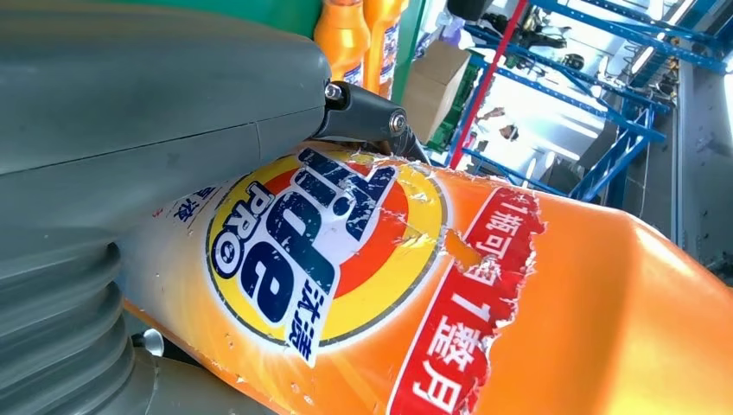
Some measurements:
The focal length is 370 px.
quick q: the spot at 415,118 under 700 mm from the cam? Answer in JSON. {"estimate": false}
